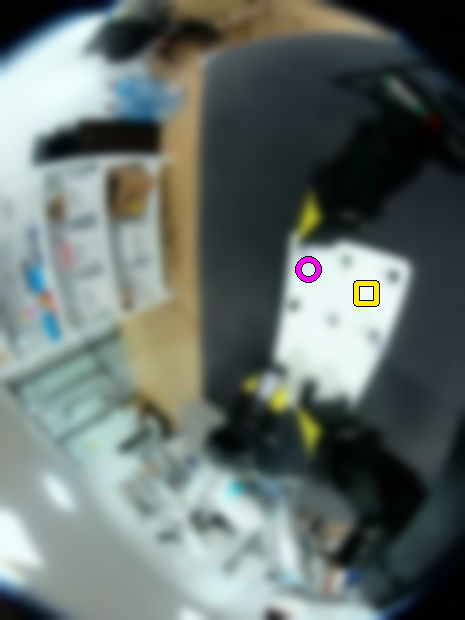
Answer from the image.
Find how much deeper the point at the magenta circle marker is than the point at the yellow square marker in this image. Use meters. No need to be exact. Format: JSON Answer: {"estimate_m": 0.04}
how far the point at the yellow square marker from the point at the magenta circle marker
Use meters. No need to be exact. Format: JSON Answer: {"estimate_m": 0.08}
